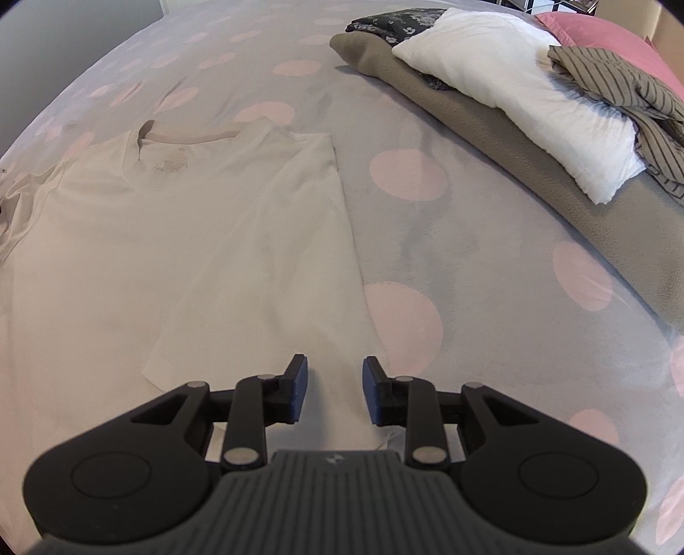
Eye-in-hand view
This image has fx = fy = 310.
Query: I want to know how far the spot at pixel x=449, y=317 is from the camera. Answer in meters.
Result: Somewhere near 0.208 meters.
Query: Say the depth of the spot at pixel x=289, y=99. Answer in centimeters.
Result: It's about 34.4 centimeters away.
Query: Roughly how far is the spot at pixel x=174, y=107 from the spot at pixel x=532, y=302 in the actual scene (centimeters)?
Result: Roughly 48.8 centimeters in a straight line.
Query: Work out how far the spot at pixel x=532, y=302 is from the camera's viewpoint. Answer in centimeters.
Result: The depth is 20.9 centimeters.
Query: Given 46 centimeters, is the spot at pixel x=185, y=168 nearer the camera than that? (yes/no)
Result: Yes.
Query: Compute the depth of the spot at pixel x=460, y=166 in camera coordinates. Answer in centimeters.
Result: About 27.9 centimeters from the camera.
